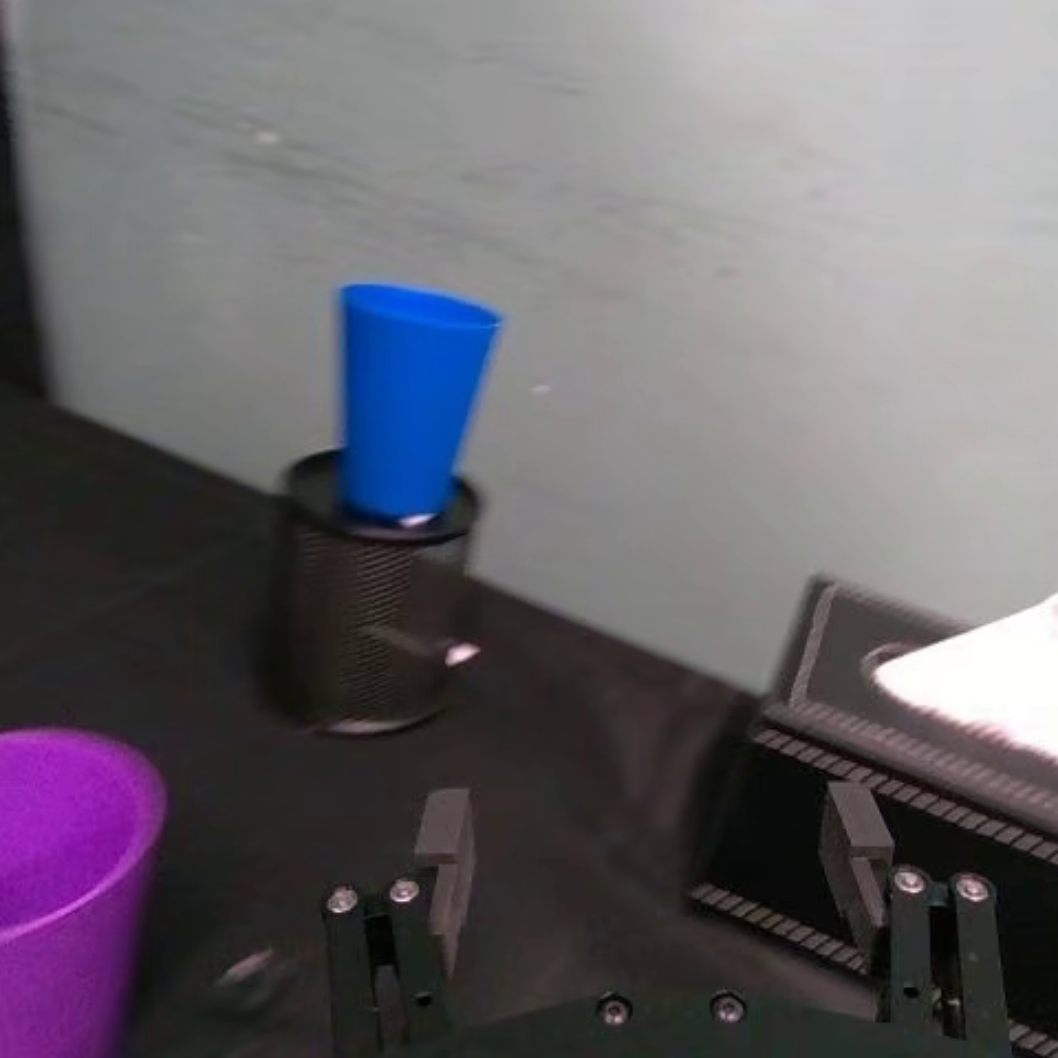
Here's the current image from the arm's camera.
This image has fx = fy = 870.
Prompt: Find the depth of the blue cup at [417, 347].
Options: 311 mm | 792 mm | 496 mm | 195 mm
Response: 311 mm

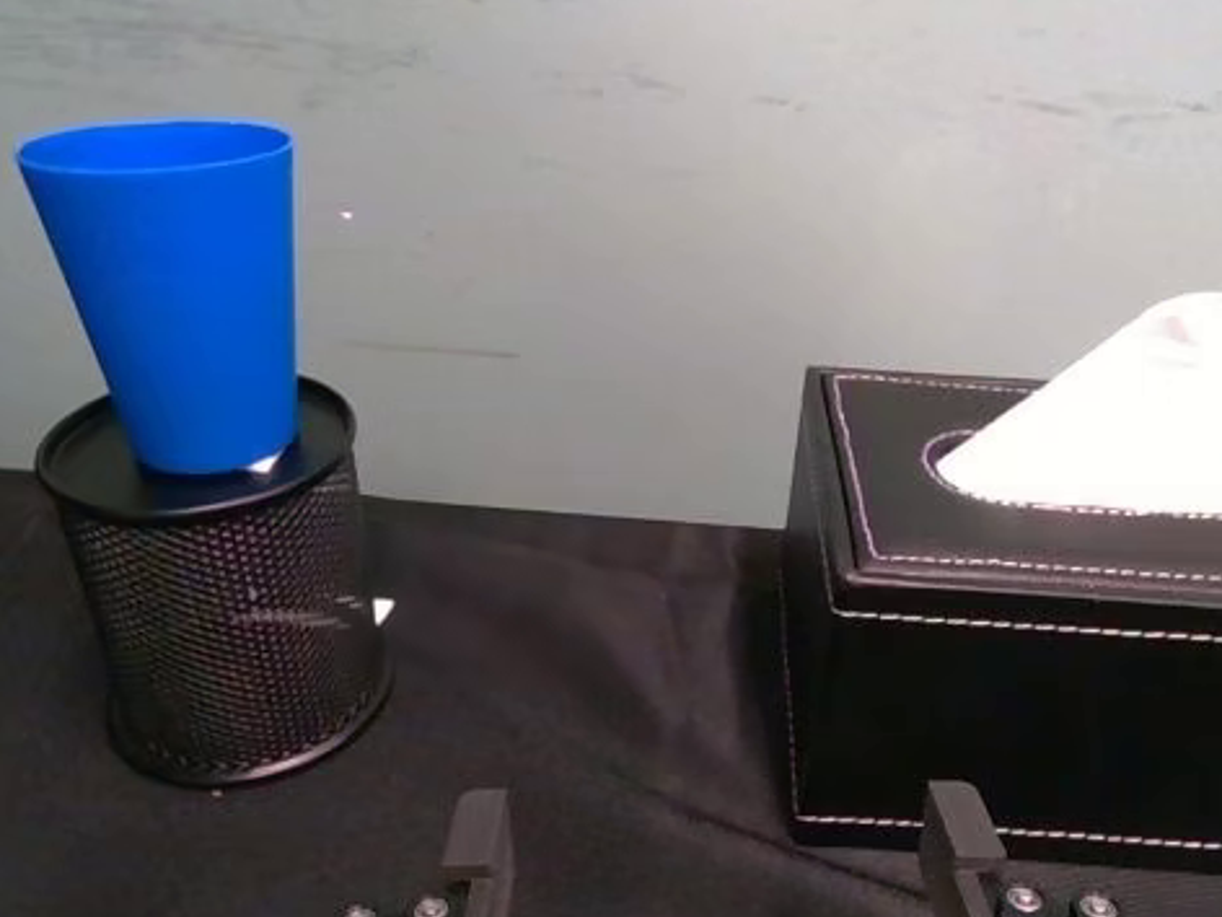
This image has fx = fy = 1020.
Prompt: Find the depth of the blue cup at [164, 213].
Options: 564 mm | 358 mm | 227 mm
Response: 227 mm

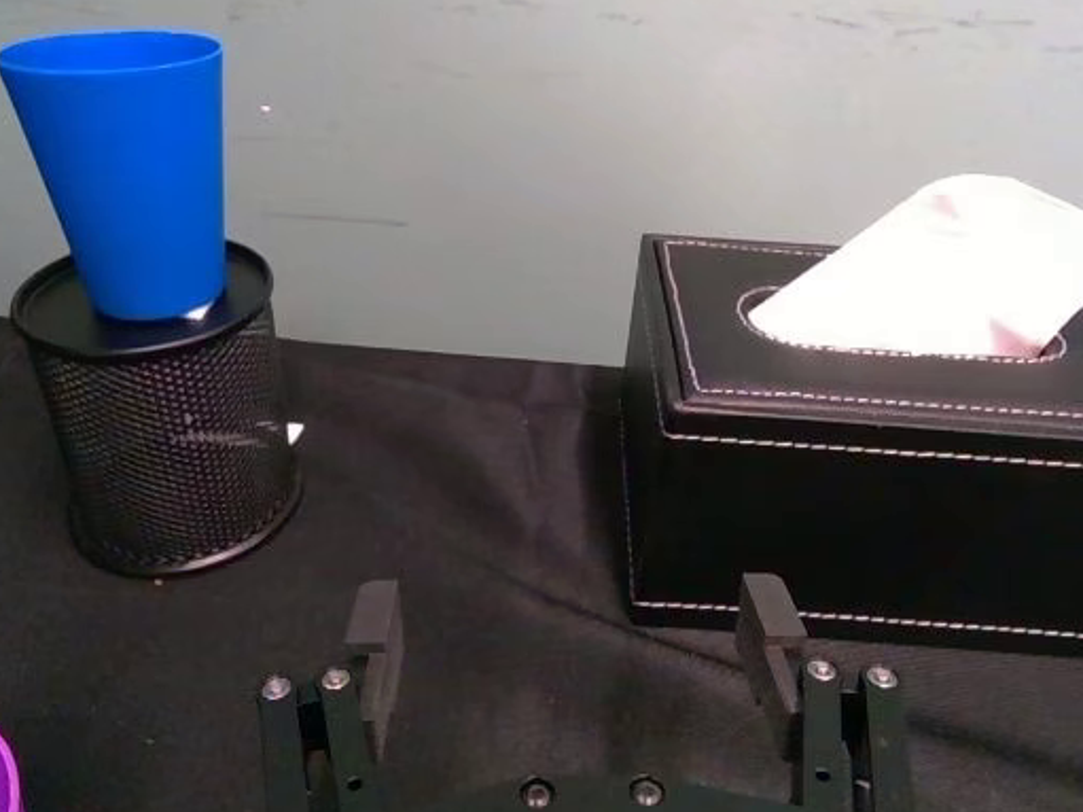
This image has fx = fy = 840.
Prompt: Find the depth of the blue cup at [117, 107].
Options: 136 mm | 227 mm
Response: 227 mm

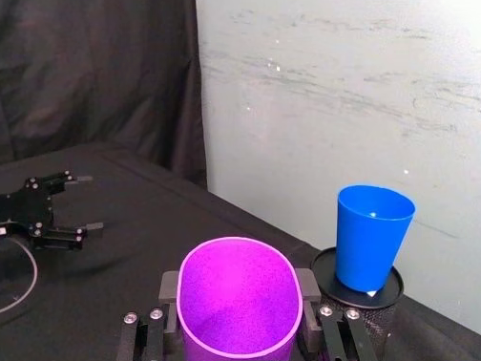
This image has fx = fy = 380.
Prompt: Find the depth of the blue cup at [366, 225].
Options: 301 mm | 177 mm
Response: 301 mm

